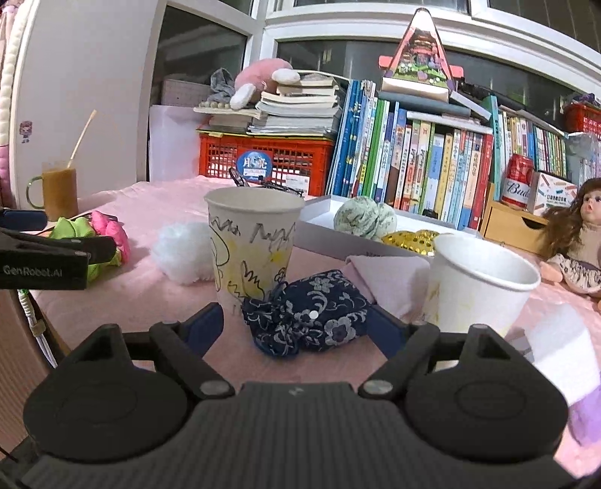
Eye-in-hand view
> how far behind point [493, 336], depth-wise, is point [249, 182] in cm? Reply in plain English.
The difference in camera distance, point [249, 182] minus point [493, 336], is 63.1cm.
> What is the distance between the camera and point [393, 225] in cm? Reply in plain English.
The distance from the camera to point [393, 225] is 38.0cm.
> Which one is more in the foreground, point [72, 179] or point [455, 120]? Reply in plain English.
The nearer to the camera, of point [72, 179] and point [455, 120], is point [72, 179].
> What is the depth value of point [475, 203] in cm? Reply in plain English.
Point [475, 203] is at a depth of 52.4cm.
